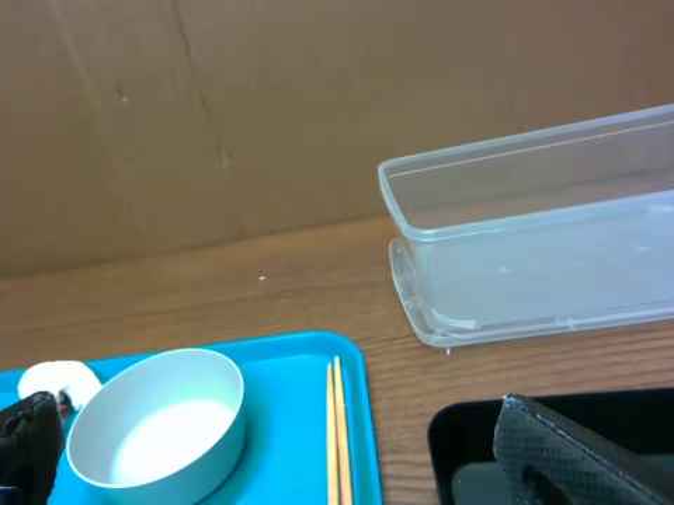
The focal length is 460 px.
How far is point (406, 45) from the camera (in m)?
0.523
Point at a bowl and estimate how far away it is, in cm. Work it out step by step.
Location: (155, 446)
Edge pixels: (72, 427), (243, 427)
Apparent size = 243 - 72 = 171 px
Real size ~ 11.7 cm
Distance = focal length * real size / apparent size = 460 * 11.7 / 171 = 31.5 cm
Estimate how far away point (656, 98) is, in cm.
52.6
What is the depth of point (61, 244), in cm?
69.8
